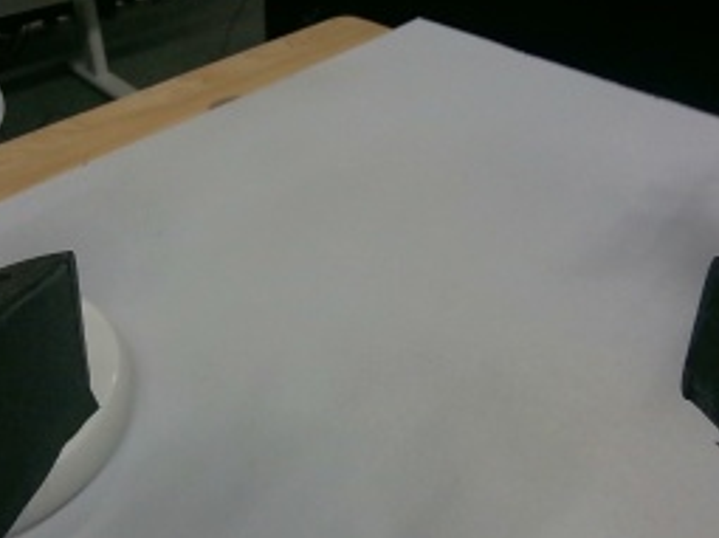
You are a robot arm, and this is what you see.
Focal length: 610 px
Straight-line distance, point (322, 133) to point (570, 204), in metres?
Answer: 0.18 m
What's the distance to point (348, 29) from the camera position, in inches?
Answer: 25 in
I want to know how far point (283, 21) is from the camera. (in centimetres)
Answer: 141 cm
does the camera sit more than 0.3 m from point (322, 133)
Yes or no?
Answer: yes
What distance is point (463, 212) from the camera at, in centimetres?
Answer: 40 cm
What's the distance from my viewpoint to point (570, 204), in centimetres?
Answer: 42 cm
